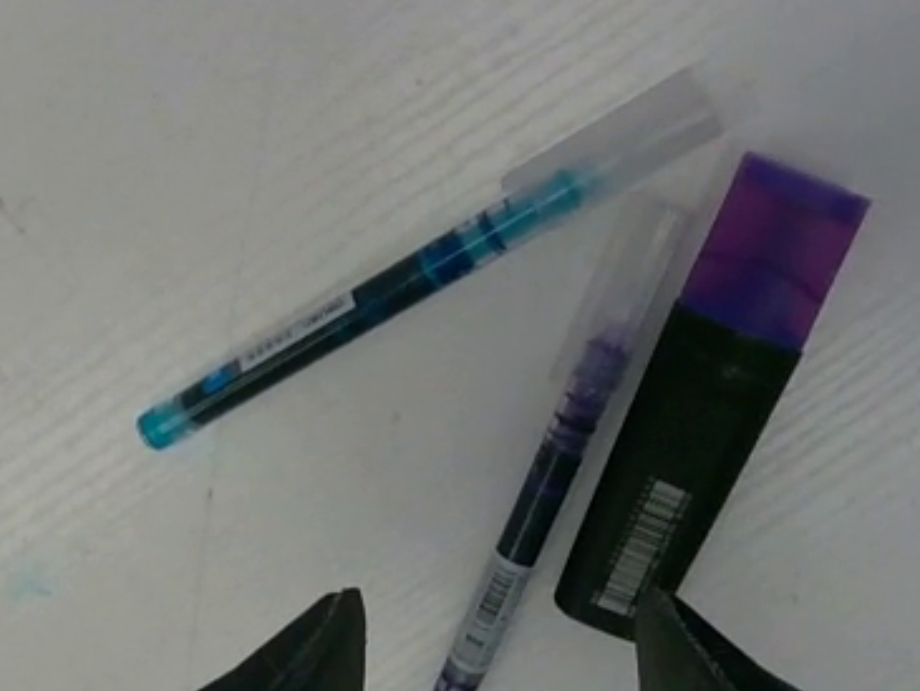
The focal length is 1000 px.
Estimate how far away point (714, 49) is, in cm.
19.7
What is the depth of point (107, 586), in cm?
24.1
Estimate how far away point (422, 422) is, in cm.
22.2
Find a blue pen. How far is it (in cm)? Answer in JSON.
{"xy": [664, 124], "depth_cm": 20.1}
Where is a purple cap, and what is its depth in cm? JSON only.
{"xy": [785, 225], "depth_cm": 19.1}
